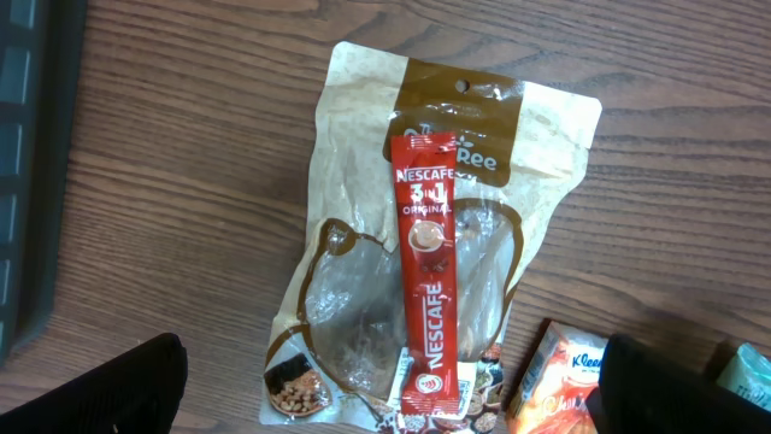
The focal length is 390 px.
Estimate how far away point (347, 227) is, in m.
0.223
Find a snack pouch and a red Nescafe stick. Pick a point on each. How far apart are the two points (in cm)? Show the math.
Snack pouch: pixel (521, 124), depth: about 21.7 cm
Red Nescafe stick: pixel (422, 152), depth: about 20.1 cm
Gap across the image: about 5.9 cm
Depth gap = 21.7 - 20.1 = 1.6 cm
Straight-line distance = sqrt(gap across the image^2 + depth gap^2) = sqrt(5.9^2 + 1.6^2) = 6.1 cm
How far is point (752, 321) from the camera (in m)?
0.242
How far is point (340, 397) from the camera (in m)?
0.232
